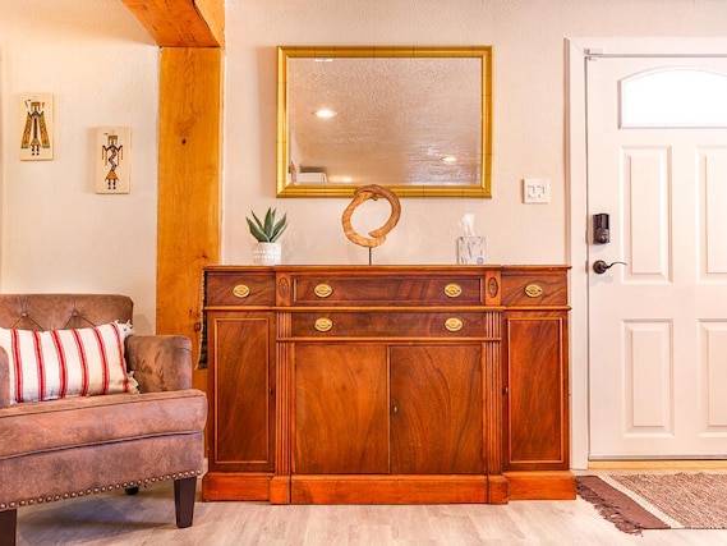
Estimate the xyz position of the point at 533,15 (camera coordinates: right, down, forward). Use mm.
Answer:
(835, -1263, 2903)

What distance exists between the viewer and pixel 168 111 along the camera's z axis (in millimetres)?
2795

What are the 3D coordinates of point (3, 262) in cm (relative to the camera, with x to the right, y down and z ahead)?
(-174, -5, 279)

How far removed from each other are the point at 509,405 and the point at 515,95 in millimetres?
1507

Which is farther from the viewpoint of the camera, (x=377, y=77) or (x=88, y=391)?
(x=377, y=77)

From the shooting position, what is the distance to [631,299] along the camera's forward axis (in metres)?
2.90

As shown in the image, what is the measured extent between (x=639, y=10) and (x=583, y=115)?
23.3 inches

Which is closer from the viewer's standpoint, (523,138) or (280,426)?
(280,426)

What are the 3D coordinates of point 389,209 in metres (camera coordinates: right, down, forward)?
(0.13, -0.31, 2.89)

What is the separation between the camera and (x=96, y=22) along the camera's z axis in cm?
282

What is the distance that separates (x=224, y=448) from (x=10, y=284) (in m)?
1.39

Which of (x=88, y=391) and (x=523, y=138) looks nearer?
(x=88, y=391)

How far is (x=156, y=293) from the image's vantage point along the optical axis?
2775 millimetres

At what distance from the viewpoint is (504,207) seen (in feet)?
9.47

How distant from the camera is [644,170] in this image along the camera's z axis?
2922 millimetres

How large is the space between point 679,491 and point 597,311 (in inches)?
33.5

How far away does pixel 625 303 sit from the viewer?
9.49 feet

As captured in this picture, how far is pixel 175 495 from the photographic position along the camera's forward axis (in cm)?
208

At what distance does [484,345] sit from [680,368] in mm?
1210

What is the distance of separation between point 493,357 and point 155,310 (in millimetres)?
1592

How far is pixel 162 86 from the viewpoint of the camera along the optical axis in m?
2.80
